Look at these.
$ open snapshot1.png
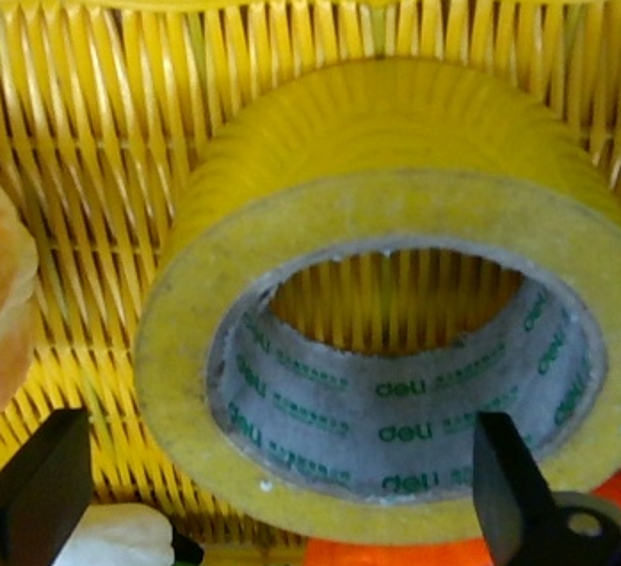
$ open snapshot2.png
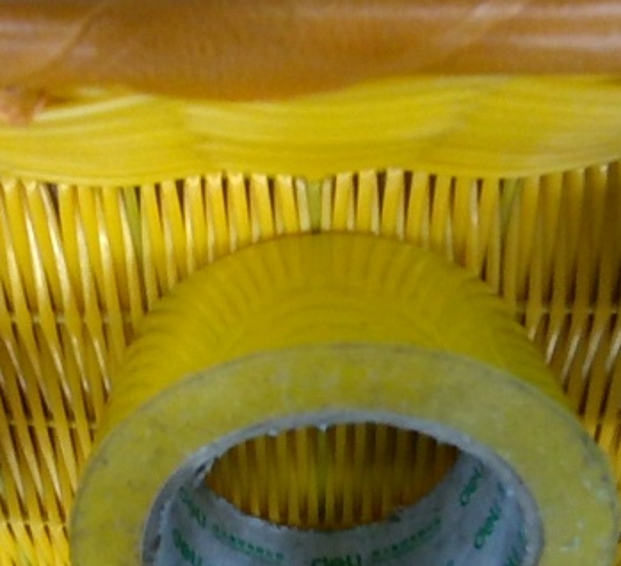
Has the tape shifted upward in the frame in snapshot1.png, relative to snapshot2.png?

Yes

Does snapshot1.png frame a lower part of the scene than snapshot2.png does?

Yes

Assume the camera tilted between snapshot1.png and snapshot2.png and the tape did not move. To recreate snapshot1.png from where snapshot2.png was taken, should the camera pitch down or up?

Down

